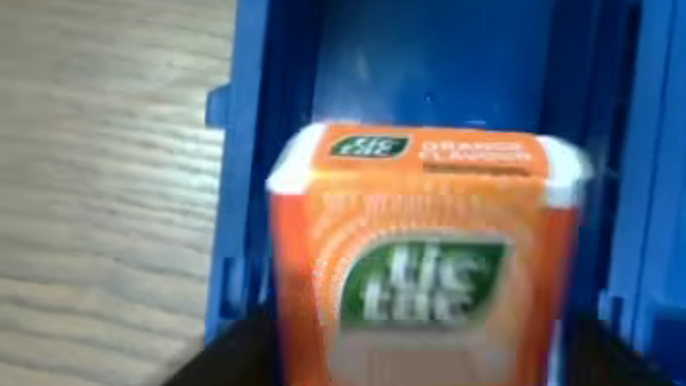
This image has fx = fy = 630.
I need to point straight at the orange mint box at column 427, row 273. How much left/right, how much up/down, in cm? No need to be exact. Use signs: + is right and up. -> 0, 2
